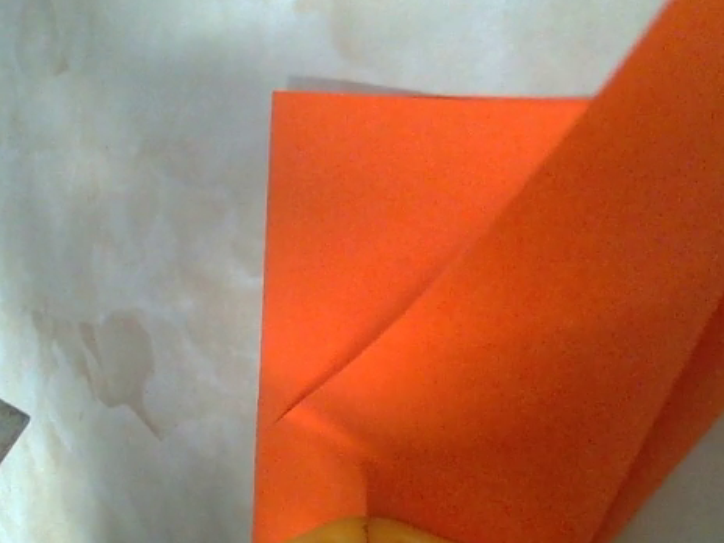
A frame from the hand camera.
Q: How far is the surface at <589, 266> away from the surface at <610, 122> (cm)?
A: 1.4
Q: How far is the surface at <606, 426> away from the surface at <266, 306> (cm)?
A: 6.0
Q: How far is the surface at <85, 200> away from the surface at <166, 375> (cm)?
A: 5.3
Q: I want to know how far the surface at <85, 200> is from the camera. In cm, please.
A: 15.6
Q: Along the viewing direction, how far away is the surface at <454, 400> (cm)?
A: 7.4
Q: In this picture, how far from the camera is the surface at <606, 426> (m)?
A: 0.064
